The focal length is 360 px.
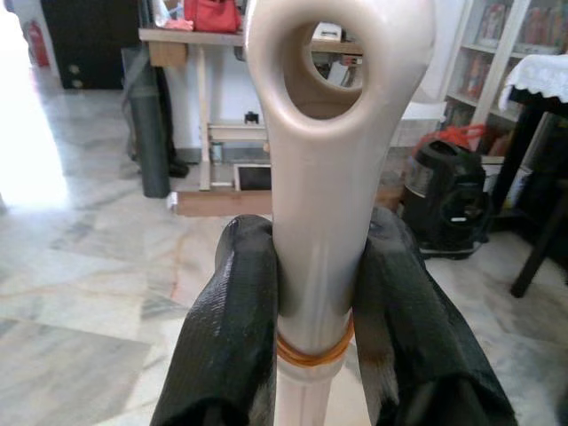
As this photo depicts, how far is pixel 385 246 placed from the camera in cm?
7.9

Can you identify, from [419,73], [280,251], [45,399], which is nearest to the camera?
[419,73]

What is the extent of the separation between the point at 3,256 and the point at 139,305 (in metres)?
0.559

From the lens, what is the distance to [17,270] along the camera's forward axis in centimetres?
118.6

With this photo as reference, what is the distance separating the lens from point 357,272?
0.272 feet

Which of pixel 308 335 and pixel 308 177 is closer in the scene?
pixel 308 177

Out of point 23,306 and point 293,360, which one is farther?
point 23,306

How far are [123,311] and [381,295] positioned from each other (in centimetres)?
116.2

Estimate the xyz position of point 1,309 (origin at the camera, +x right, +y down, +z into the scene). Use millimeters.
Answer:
(-832, 281, 1046)

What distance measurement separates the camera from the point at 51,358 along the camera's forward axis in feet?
3.047

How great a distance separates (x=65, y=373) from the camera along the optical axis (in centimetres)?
90.3

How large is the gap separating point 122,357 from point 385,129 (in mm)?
1072

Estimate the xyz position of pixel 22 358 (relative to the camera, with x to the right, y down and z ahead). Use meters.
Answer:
(-0.682, 0.374, 0.927)

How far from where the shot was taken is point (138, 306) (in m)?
1.097

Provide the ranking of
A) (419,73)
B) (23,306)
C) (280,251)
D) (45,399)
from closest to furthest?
1. (419,73)
2. (280,251)
3. (45,399)
4. (23,306)

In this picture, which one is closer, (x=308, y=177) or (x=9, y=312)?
(x=308, y=177)

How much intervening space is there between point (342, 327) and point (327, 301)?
0.047 ft

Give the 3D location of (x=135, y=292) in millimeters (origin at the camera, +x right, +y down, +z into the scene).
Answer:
(-484, 254, 1143)

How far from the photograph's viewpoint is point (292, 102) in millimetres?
65

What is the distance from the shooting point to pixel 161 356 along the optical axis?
96.0 cm

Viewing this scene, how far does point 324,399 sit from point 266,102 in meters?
0.107

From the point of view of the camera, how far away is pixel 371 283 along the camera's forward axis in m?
0.074

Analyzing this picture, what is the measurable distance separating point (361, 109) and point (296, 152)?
0.51 inches
